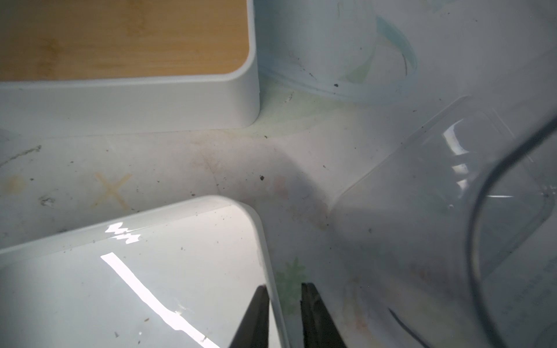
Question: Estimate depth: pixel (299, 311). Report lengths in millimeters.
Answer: Roughly 137 millimeters from the viewpoint.

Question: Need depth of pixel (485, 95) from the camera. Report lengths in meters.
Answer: It's 0.172 meters away.

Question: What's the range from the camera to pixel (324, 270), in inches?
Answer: The camera is 5.6 inches from pixel (324, 270).

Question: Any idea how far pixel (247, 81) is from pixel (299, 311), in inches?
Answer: Roughly 5.6 inches.

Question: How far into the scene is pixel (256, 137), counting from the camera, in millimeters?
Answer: 152 millimeters.

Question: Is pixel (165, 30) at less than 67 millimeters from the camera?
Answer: No.

